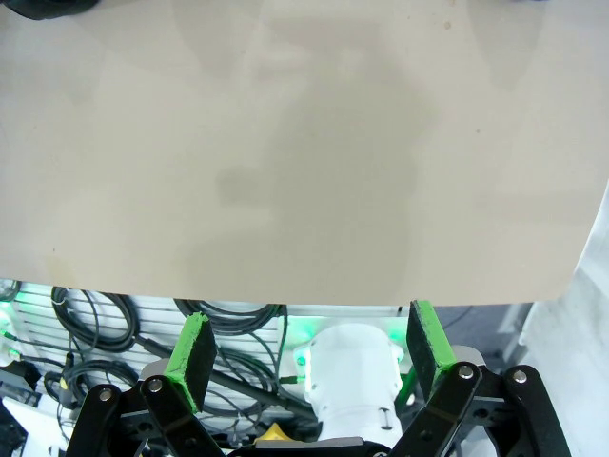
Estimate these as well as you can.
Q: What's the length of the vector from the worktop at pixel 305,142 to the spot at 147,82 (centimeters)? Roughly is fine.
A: That's roughly 13 centimetres.
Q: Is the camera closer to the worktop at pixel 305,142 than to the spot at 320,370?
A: Yes.
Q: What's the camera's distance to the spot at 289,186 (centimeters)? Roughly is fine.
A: Close to 28 centimetres.
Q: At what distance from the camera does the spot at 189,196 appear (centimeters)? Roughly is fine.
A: Depth: 28 centimetres.
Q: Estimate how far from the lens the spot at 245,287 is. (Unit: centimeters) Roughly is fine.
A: About 33 centimetres from the camera.
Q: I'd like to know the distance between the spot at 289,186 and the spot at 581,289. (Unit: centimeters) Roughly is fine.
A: Approximately 147 centimetres.
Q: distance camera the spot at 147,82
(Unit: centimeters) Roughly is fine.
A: It's 23 centimetres away.
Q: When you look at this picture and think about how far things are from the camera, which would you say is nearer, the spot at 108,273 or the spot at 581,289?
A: The spot at 108,273 is closest.
